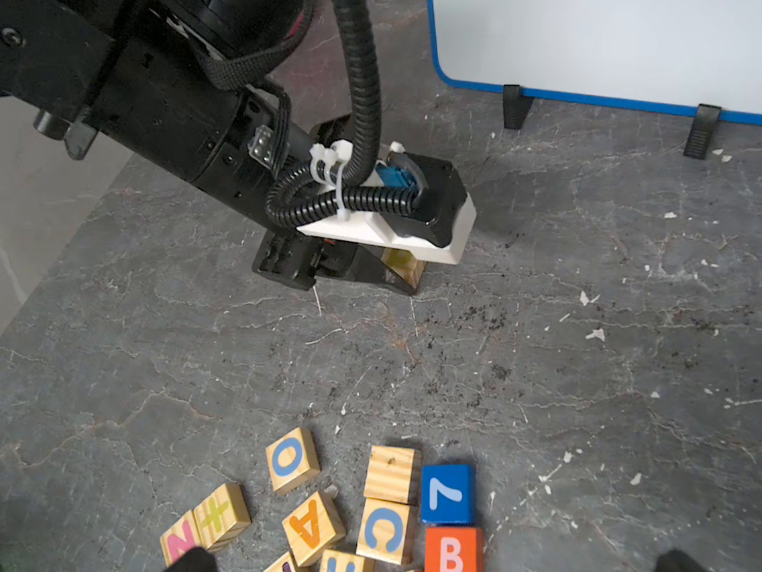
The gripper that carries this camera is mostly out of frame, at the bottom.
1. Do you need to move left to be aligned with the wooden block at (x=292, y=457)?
yes
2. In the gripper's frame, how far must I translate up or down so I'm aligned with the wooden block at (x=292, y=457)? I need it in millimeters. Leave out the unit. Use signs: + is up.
-130
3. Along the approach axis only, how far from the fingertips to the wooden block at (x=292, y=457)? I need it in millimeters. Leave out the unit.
168
